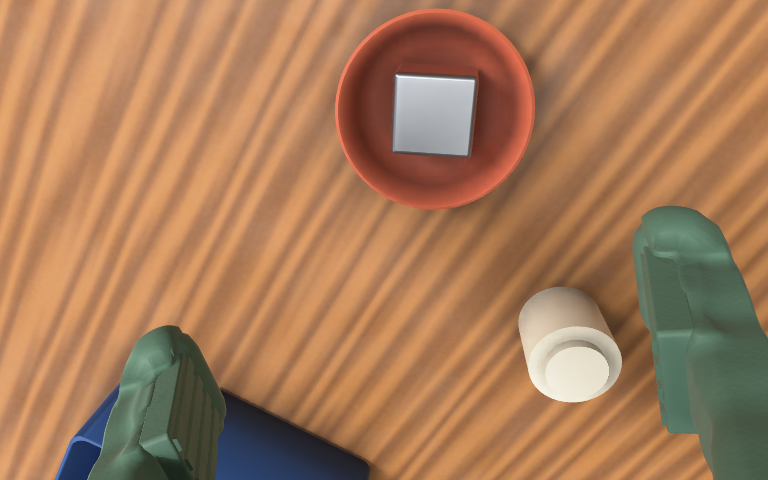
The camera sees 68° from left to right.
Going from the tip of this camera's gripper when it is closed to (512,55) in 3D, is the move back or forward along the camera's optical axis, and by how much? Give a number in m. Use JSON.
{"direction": "forward", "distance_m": 0.178}

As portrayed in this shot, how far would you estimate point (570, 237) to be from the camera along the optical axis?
0.40 meters

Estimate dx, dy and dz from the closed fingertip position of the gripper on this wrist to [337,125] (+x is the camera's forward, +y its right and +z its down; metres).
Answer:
(0.203, -0.034, -0.087)

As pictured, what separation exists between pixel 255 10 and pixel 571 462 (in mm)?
426

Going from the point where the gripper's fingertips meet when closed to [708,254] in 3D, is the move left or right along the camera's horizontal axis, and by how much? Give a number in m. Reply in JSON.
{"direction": "right", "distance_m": 0.054}

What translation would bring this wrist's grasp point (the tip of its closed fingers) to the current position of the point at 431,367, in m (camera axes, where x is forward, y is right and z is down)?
(0.317, 0.031, 0.083)

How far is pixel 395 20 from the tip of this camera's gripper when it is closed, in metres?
0.23

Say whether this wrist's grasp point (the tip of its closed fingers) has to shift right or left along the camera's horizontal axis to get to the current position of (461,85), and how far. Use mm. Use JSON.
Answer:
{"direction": "right", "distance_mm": 37}

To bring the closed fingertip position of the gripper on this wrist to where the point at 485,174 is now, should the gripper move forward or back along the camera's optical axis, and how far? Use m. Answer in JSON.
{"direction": "forward", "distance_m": 0.218}

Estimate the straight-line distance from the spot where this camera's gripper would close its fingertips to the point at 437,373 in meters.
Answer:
0.33

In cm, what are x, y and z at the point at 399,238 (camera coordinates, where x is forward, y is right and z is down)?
(41.1, 1.1, -0.1)

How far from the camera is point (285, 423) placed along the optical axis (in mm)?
482

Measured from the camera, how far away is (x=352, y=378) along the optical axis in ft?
1.52

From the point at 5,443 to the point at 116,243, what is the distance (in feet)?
0.85

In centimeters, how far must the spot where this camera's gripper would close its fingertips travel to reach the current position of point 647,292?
5.3

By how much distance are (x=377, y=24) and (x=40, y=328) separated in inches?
14.71

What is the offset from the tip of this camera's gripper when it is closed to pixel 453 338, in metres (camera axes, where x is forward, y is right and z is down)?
(0.305, 0.047, 0.057)

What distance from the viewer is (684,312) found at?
9.2cm

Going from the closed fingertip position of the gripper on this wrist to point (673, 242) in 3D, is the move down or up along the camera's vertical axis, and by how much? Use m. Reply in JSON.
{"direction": "up", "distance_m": 0.019}

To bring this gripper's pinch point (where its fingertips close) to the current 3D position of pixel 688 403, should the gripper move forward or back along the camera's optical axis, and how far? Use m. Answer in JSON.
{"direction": "back", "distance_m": 0.041}
